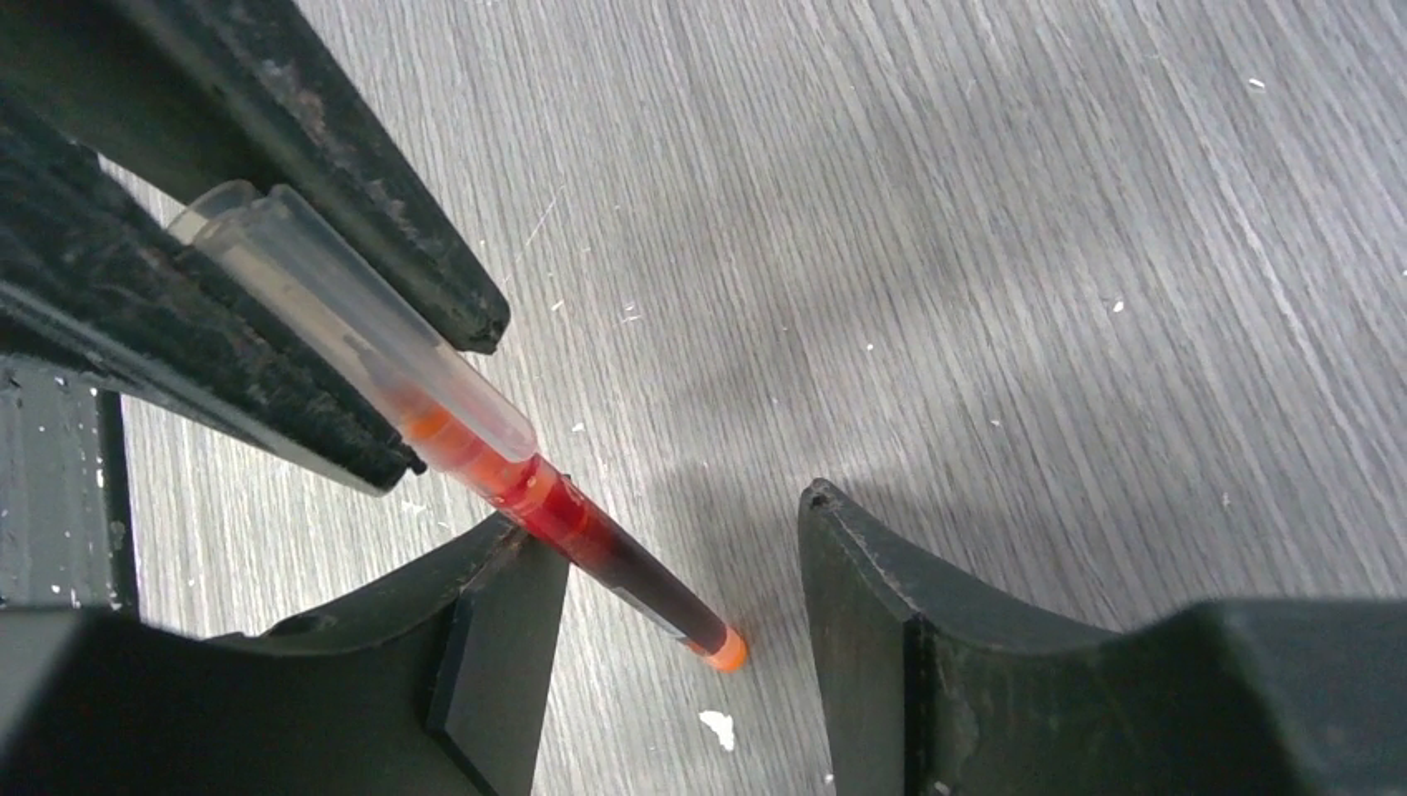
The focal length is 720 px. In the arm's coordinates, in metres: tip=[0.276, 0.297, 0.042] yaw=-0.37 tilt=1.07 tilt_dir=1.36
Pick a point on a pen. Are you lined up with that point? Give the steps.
Pen: at (266, 236)
Spot straight below the gripper: (680, 493)
Error right in the image ≈ -0.009 m
Error up in the image ≈ 0.018 m
Image right, in the arm's axes = (cos(yaw), sin(yaw)) = (cos(-0.37), sin(-0.37)) = (0.932, -0.362)
Image up, in the arm's axes = (-sin(yaw), cos(yaw)) = (0.362, 0.932)
Move = error right * image right + error up * image up = -0.009 * (0.932, -0.362) + 0.018 * (0.362, 0.932) = (-0.002, 0.020) m
Goal = tip + move = (0.276, 0.297) + (-0.002, 0.020) = (0.274, 0.317) m
Length of the move = sqrt((-0.002)^2 + 0.020^2) = 0.02010 m
Lined up (within 0.02 m)? 0.02010 >= 0.02, so no
